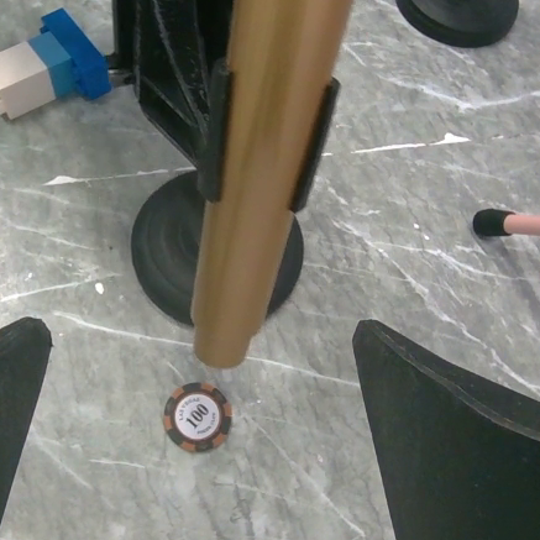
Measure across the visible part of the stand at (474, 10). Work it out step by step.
Actual size ≈ 10.3 cm
Edge pixels: (400, 10), (517, 10)
Size in the image = 517 − 400 = 117 px
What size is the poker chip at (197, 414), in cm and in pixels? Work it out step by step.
Actual size ≈ 4.0 cm
Edge pixels: (197, 382), (197, 451)
Size in the image = 451 − 382 = 69 px
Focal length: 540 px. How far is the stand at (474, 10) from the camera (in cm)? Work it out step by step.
Depth = focal length × actual size ÷ size in the image = 540 × 10.3 ÷ 117 = 47.5 cm
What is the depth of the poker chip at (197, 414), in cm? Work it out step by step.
Depth = focal length × actual size ÷ size in the image = 540 × 4.0 ÷ 69 = 31.3 cm
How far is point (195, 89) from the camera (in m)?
0.25
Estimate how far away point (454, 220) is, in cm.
39.1
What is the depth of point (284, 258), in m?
0.36
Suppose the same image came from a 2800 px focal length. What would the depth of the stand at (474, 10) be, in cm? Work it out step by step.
Depth = focal length × actual size ÷ size in the image = 2800 × 10.3 ÷ 117 = 246.5 cm
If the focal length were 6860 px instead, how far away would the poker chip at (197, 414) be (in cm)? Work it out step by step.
Depth = focal length × actual size ÷ size in the image = 6860 × 4.0 ÷ 69 = 397.7 cm
